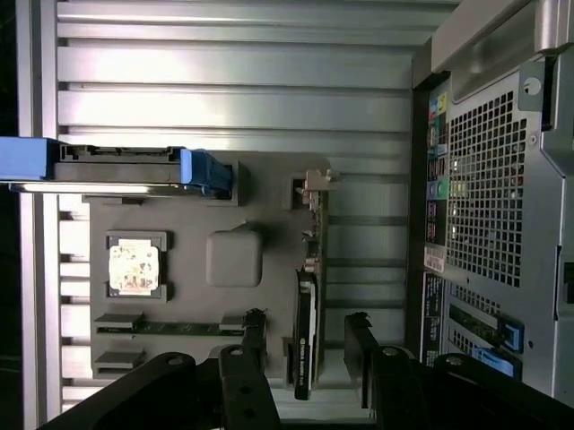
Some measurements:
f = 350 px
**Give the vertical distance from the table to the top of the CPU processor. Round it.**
2 cm

